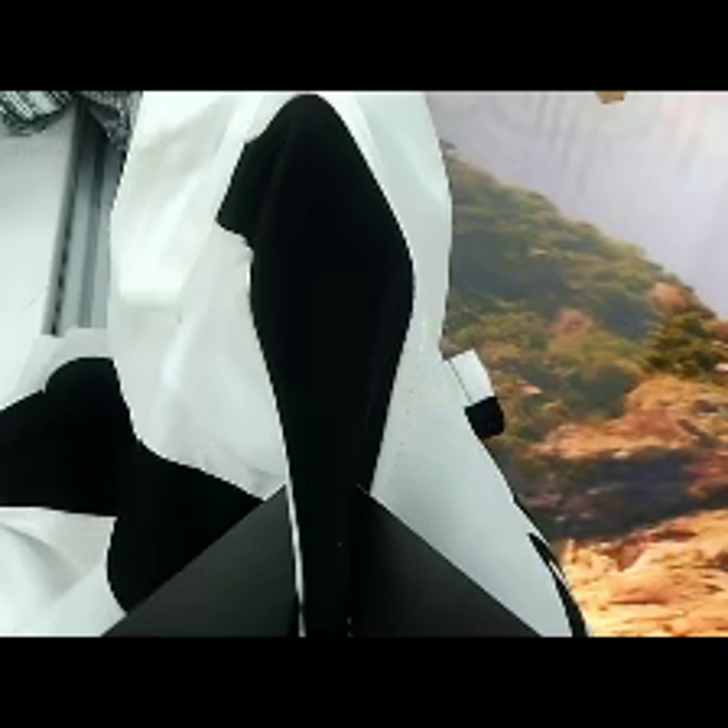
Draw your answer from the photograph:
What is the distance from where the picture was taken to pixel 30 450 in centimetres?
43.2

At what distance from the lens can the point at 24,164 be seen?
0.629 metres

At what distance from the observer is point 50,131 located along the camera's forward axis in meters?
0.660

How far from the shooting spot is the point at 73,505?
0.418 m

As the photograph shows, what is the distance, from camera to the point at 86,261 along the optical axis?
563 millimetres

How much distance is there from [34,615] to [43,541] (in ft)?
0.140

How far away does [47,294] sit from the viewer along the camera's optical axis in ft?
1.740

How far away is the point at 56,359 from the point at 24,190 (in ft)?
0.705

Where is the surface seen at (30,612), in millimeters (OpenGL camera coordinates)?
(-144, -106, -378)

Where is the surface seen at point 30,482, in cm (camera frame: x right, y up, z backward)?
(-16.1, -4.4, -42.2)

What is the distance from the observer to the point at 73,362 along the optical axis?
465mm

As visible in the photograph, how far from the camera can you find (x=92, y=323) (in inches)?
20.35

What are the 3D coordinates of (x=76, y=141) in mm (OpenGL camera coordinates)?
(-207, 227, -646)

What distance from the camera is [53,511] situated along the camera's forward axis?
1.360 ft

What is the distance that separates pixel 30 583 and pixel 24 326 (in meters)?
0.198
